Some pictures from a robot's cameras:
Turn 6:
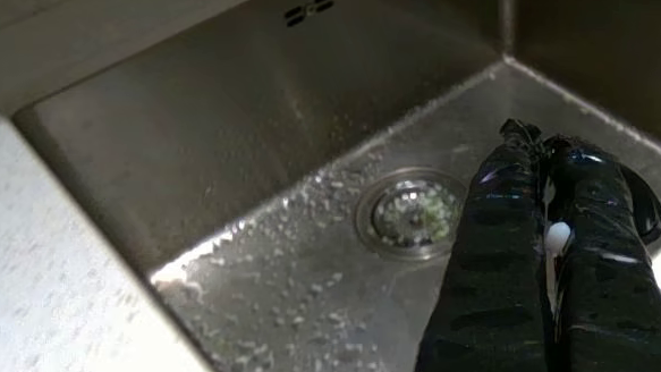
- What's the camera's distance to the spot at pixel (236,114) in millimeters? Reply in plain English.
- I'd say 687 mm.
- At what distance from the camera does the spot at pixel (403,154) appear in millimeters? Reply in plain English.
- I'd estimate 776 mm.
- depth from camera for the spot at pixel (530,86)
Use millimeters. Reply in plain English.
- Roughly 811 mm.
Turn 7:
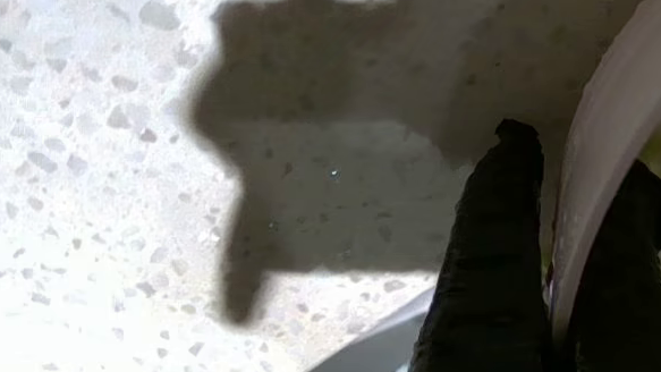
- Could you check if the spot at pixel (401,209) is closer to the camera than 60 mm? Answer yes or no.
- no
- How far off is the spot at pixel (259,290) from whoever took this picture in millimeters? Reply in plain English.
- Estimated at 152 mm.
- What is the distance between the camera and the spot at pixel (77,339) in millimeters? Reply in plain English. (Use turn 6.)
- 408 mm or so.
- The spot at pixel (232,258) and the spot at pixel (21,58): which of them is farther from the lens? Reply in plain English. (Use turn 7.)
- It's the spot at pixel (232,258).
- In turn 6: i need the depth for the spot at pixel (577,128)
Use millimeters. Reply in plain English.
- 763 mm or so.
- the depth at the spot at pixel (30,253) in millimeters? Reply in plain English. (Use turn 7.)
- It's 148 mm away.
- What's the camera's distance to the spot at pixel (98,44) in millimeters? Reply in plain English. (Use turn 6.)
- Around 613 mm.
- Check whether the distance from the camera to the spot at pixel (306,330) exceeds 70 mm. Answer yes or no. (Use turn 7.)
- yes
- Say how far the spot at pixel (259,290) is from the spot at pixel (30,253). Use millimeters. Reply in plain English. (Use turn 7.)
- About 42 mm, straight-line.
